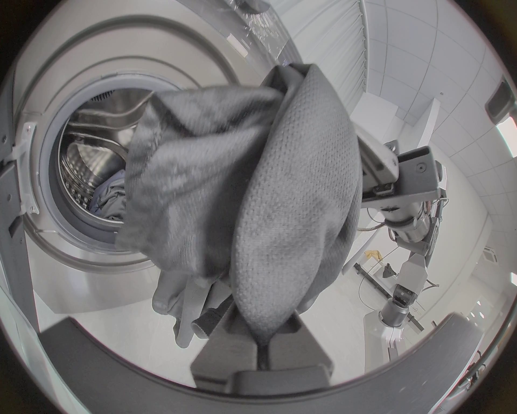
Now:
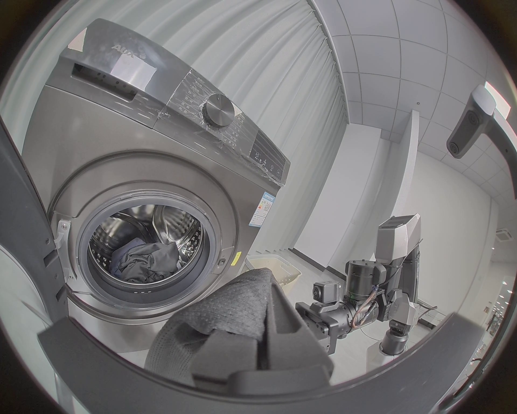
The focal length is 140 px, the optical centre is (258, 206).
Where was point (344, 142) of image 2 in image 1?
[357, 109]
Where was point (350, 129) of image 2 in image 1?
[366, 98]
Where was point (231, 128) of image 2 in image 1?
[262, 20]
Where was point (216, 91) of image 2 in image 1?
out of view
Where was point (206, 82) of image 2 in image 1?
out of view
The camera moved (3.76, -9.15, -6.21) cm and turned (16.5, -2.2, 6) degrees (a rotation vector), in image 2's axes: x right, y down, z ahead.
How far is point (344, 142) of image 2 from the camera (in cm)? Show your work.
In image 1: (357, 109)
Lens distortion: too large to triangulate
Depth by eye: about 233.6 cm
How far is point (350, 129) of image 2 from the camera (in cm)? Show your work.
In image 1: (366, 98)
Lens distortion: too large to triangulate
Depth by eye: about 230.0 cm
